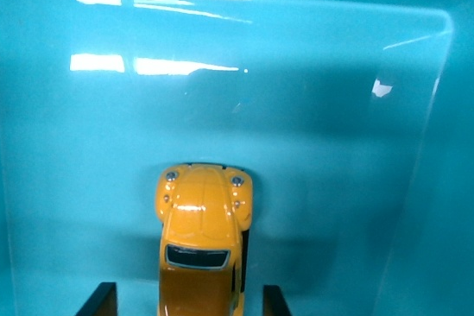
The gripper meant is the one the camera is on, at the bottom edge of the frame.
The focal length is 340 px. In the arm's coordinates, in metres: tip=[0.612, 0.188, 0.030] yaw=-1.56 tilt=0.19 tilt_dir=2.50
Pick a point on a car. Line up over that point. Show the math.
Car: pixel (203, 201)
Spot straight below the gripper: (189, 310)
Gap right in the image ≈ 0.007 m
Gap up in the image ≈ 0.054 m
Image right, in the arm's axes = (cos(yaw), sin(yaw)) = (cos(-1.56), sin(-1.56)) = (0.011, -1.000)
Image up, in the arm's axes = (-sin(yaw), cos(yaw)) = (1.000, 0.011)
Move = gap right × image right + gap up × image up = 0.007 × (0.011, -1.000) + 0.054 × (1.000, 0.011) = (0.054, -0.006) m
Goal = tip + move = (0.612, 0.188) + (0.054, -0.006) = (0.666, 0.182) m
Distance to move = √(0.054² + (-0.006)²) = 0.054 m
Already lined up (within 0.02 m)? 0.054 ≥ 0.02, so no
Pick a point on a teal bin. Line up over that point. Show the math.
Teal bin: pixel (331, 85)
Spot straight below the gripper: (189, 310)
Gap right in the image ≈ 0.067 m
Gap up in the image ≈ 0.106 m
Image right, in the arm's axes = (cos(yaw), sin(yaw)) = (cos(-1.56), sin(-1.56)) = (0.011, -1.000)
Image up, in the arm's axes = (-sin(yaw), cos(yaw)) = (1.000, 0.011)
Move = gap right × image right + gap up × image up = 0.067 × (0.011, -1.000) + 0.106 × (1.000, 0.011) = (0.107, -0.066) m
Goal = tip + move = (0.612, 0.188) + (0.107, -0.066) = (0.719, 0.122) m
Distance to move = √(0.107² + (-0.066)²) = 0.126 m
Already lined up (within 0.02 m)? 0.126 ≥ 0.02, so no
